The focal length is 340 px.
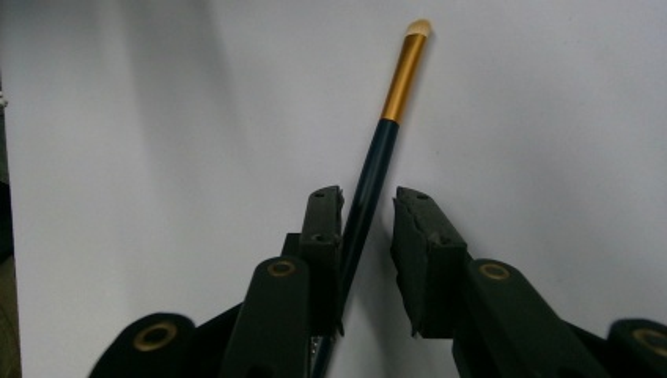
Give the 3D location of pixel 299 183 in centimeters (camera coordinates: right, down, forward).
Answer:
(-1.2, -0.2, 12.2)

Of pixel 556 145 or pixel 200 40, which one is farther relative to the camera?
pixel 200 40

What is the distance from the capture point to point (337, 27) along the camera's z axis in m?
0.136

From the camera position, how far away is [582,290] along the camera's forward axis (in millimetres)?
99

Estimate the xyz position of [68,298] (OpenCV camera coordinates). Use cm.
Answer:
(-9.7, 4.0, 12.5)

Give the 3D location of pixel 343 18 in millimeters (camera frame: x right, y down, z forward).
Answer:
(5, -69, 137)

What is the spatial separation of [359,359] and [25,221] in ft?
0.462

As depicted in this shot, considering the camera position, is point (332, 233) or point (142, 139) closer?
point (332, 233)

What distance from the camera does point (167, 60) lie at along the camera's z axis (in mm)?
146

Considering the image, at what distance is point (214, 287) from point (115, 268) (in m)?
0.040

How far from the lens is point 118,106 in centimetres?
14.4

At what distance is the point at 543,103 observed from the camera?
11.5cm

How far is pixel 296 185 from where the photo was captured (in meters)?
0.122

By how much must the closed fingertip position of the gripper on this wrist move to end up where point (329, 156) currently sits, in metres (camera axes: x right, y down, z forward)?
(-0.010, -0.020, 0.010)

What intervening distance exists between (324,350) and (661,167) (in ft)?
0.385

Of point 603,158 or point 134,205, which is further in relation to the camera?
point 134,205

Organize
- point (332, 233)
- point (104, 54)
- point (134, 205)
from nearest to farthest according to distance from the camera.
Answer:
1. point (332, 233)
2. point (134, 205)
3. point (104, 54)

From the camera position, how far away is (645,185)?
4.07 inches

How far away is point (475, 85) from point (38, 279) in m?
0.177

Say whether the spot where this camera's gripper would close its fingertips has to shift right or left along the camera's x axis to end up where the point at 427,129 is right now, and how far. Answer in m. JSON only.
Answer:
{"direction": "right", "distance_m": 0.024}

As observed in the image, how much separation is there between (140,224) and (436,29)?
134 millimetres

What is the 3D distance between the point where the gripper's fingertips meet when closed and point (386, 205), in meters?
0.010

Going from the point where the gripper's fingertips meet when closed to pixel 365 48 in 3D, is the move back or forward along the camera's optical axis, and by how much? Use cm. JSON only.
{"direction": "forward", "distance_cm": 1.9}

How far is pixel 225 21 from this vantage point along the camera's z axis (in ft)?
0.480

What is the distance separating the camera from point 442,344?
101 mm

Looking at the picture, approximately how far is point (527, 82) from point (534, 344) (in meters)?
0.100

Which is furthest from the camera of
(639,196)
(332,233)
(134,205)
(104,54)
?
(104,54)
